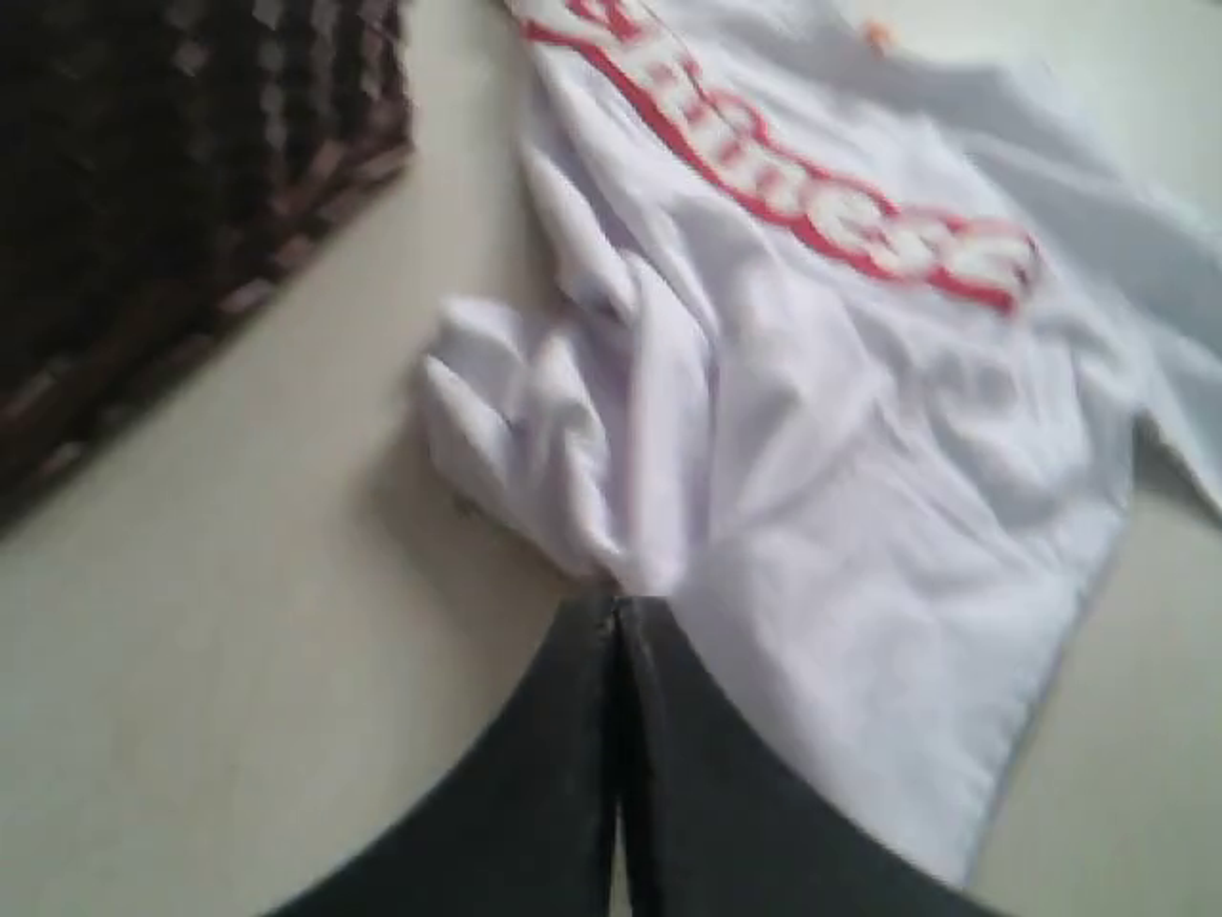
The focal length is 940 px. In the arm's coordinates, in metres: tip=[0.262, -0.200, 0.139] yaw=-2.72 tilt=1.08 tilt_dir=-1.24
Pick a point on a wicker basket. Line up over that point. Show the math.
Wicker basket: pixel (188, 142)
Where the gripper would land: below the picture
Gap right in the picture ≈ -0.123 m
Gap up in the picture ≈ 0.207 m
Picture right, in the arm's axes = (cos(yaw), sin(yaw)) = (cos(-2.72), sin(-2.72)) = (-0.912, -0.409)
Picture up, in the arm's axes = (-sin(yaw), cos(yaw)) = (0.409, -0.912)
Move = gap right · picture right + gap up · picture up = -0.123 · (-0.912, -0.409) + 0.207 · (0.409, -0.912) = (0.197, -0.138) m
New position = tip + move = (0.262, -0.200) + (0.197, -0.138) = (0.459, -0.338) m
Length of the move = √(0.197² + (-0.138)²) = 0.241 m
Already lined up (within 0.02 m)? 0.241 ≥ 0.02, so no
